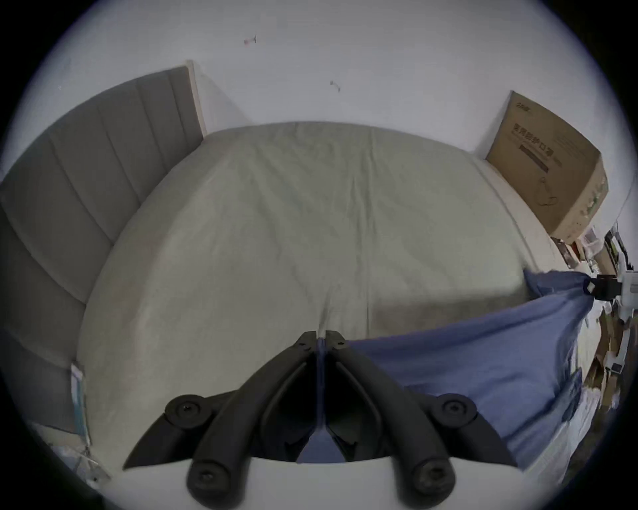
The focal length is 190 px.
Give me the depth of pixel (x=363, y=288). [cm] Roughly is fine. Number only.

24

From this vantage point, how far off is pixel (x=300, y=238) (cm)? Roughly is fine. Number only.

29

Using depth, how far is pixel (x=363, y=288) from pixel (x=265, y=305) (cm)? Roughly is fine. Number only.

13

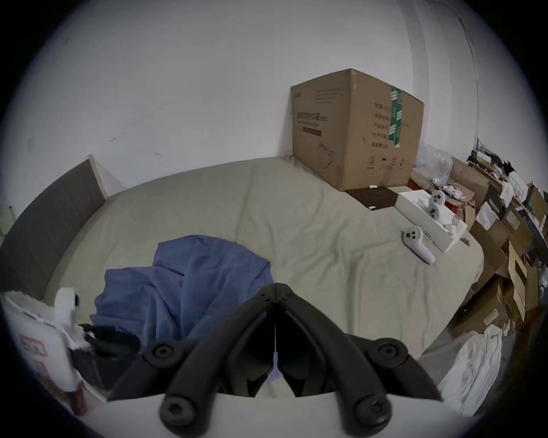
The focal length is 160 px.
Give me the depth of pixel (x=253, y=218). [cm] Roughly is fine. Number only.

49

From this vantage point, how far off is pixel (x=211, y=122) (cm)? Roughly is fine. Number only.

84

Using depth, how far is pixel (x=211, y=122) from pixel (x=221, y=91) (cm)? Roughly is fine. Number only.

20

